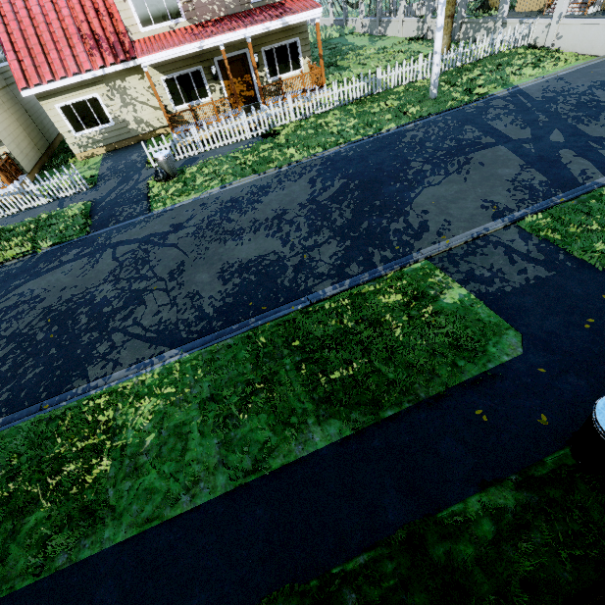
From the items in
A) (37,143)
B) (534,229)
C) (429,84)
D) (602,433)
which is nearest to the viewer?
(602,433)

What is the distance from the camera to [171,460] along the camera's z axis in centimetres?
473

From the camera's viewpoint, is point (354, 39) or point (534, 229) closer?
point (534, 229)

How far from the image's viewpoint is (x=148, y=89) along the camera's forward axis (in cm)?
1539

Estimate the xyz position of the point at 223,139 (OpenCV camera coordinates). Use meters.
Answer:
(-3.69, -7.54, 14.52)

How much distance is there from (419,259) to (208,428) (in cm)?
536

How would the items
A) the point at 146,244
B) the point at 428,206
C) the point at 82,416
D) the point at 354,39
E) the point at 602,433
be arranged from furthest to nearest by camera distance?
the point at 354,39 → the point at 146,244 → the point at 428,206 → the point at 82,416 → the point at 602,433

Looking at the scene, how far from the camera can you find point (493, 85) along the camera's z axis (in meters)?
13.5

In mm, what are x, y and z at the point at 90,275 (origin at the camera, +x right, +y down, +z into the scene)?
(-6040, -783, 8922)

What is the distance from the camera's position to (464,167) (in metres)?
9.30

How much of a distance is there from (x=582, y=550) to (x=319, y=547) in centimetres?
276

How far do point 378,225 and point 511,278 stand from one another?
3314mm

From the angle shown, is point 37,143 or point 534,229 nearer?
point 534,229

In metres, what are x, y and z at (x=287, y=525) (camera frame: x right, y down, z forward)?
(-0.19, 2.76, 3.89)

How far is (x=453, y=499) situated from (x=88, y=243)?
464 inches

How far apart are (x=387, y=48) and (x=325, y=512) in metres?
27.8

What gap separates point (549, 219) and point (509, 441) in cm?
555

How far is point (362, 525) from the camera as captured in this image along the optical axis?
376cm

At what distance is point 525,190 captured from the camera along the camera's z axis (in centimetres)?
798

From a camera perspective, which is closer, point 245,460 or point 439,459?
point 439,459

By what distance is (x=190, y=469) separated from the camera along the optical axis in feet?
15.0

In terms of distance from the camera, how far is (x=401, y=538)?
3615 millimetres

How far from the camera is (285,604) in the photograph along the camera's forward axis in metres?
3.41
